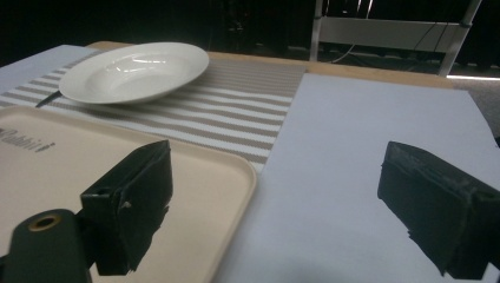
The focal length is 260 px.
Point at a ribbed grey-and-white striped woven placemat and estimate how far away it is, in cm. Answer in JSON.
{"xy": [223, 114], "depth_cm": 33.3}
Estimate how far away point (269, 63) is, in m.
0.492
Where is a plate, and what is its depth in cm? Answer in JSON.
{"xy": [132, 73], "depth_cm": 43.1}
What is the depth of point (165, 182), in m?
0.083
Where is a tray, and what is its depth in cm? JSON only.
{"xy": [61, 150], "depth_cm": 28.7}
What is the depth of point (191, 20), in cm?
147.7
